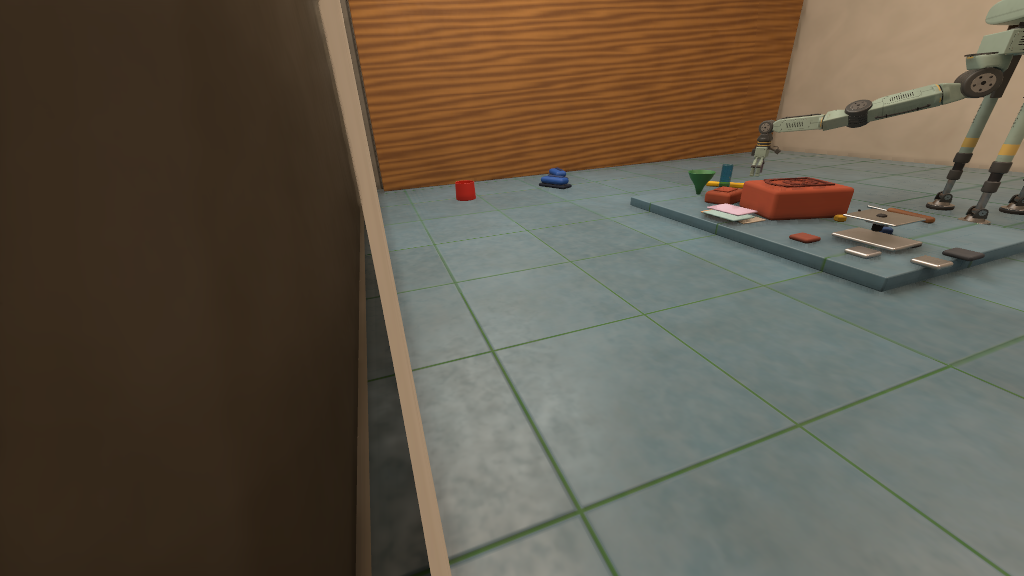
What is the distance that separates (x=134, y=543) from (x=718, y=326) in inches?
43.63

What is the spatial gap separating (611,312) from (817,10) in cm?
422.5

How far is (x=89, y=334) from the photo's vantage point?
0.156 m

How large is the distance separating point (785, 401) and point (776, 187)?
1259 millimetres

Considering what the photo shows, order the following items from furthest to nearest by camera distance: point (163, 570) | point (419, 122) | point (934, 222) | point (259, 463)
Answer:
point (419, 122) > point (934, 222) > point (259, 463) > point (163, 570)

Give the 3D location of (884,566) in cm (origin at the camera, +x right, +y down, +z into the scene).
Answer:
(47.7, 35.7, 49.1)

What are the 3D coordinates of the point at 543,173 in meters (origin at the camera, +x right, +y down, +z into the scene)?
(0.270, -0.980, 3.284)

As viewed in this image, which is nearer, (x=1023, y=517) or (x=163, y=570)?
(x=163, y=570)

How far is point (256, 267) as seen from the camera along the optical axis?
14.30 inches

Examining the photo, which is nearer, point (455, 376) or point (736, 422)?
point (736, 422)

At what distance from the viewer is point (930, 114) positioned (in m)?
2.868

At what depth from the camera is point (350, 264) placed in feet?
3.939

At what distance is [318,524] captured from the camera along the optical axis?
398mm

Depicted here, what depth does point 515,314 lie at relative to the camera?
3.684 feet

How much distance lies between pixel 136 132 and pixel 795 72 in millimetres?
4968

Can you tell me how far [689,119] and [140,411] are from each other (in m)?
4.164

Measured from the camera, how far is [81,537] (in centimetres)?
13.6

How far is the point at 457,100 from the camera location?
9.297ft

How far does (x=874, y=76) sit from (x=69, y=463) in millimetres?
4686

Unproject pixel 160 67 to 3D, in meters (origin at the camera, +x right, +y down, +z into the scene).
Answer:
(-0.234, -0.147, 0.256)

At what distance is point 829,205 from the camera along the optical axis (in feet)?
5.301

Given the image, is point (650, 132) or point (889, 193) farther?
point (650, 132)

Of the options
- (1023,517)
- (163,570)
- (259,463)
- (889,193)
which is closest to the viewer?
(163,570)
